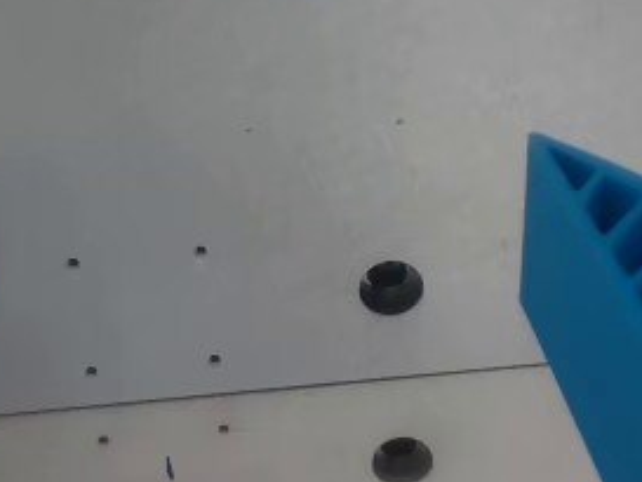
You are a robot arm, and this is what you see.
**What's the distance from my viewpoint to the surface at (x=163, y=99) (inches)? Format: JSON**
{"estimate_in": 14.6}

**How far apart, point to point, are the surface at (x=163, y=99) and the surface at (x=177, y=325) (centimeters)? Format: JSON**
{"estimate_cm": 7.0}

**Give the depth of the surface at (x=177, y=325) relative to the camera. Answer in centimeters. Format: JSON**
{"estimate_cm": 40.6}

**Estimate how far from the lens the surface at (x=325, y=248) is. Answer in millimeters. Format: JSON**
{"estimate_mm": 397}

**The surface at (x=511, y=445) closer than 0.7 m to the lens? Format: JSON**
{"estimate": true}

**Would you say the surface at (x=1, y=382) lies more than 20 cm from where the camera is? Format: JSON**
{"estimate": true}

